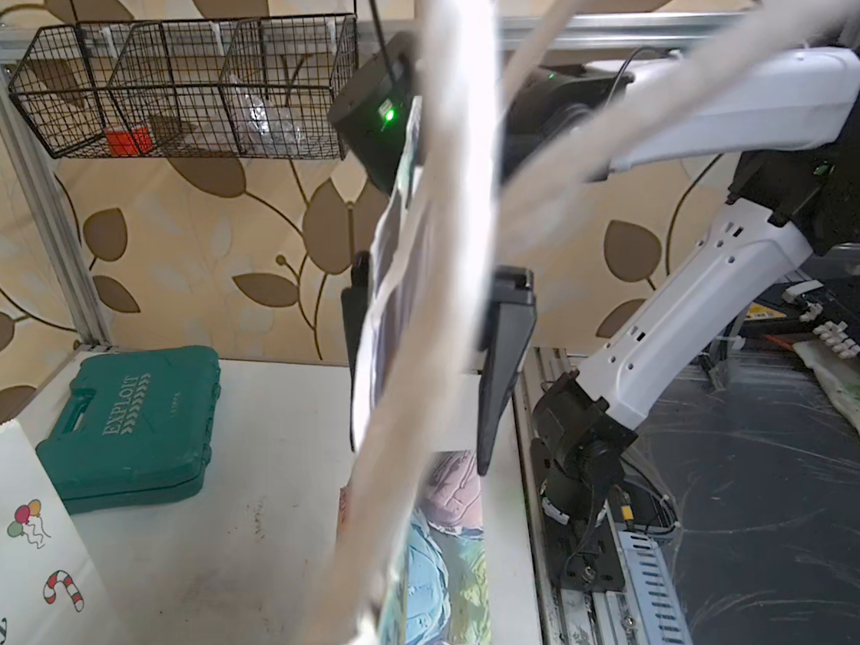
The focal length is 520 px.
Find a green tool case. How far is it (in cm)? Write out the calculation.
Position in the image: (124, 453)
Edges: (48, 438), (212, 420)
Size in pixels = √((212 - 48)² + (438 - 420)²) = 165 px
Physical size ≈ 18.8 cm
Depth = focal length · physical size / size in pixels = 520 · 18.8 / 165 = 59.2 cm
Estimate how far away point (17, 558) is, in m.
0.322
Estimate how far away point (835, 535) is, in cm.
54.1
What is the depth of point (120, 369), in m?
0.712
